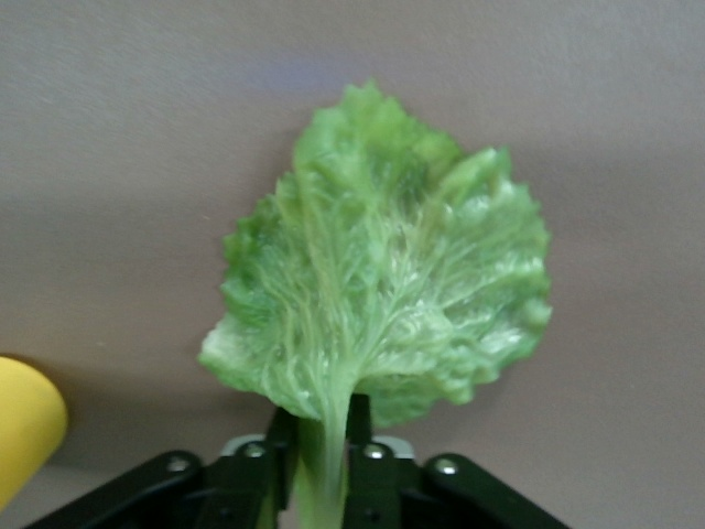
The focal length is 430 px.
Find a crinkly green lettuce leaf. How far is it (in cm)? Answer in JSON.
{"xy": [384, 277], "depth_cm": 12.4}
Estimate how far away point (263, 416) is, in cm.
16.6
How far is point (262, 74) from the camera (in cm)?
13.1
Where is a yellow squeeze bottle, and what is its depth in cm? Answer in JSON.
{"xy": [21, 430], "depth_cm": 13.8}
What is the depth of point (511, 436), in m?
0.17
